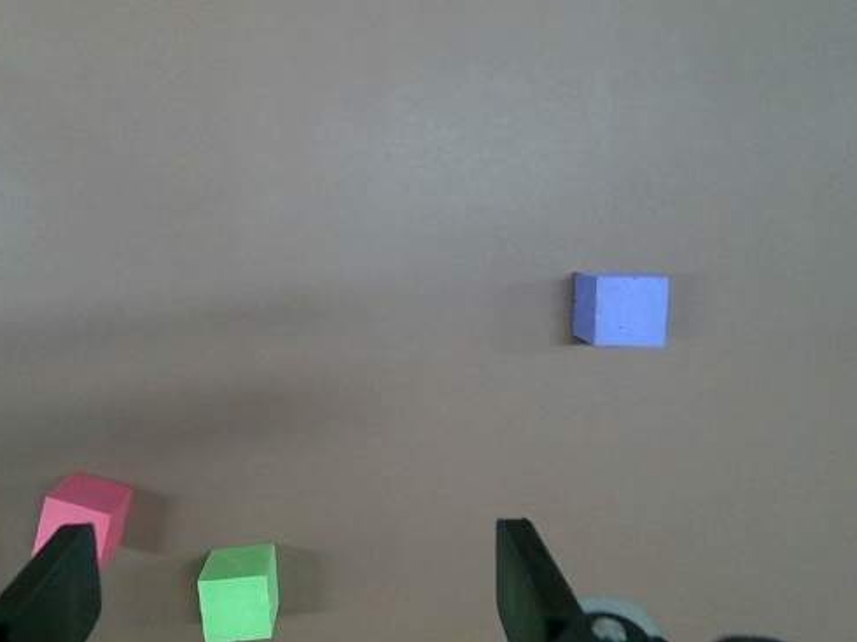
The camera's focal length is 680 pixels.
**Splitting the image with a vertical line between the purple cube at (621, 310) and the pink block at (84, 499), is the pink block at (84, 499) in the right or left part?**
Left.

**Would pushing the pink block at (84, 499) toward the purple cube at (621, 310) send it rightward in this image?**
Yes.

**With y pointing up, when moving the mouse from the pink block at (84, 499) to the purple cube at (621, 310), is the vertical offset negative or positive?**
Positive.

